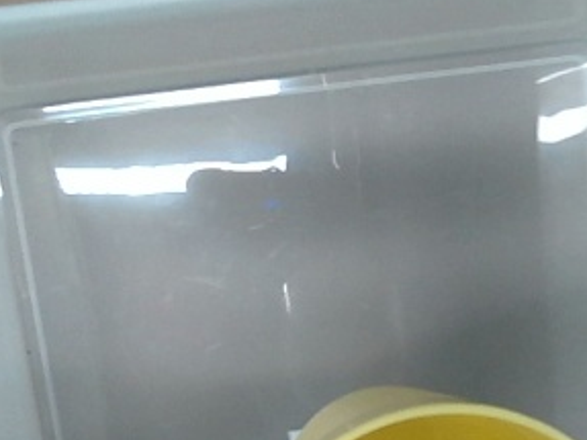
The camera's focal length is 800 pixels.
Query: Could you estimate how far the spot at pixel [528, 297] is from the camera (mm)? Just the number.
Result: 293
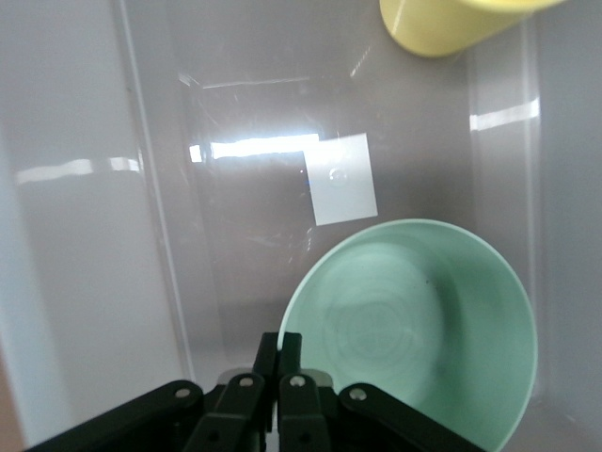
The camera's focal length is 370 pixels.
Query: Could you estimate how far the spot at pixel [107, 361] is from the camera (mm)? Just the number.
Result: 226
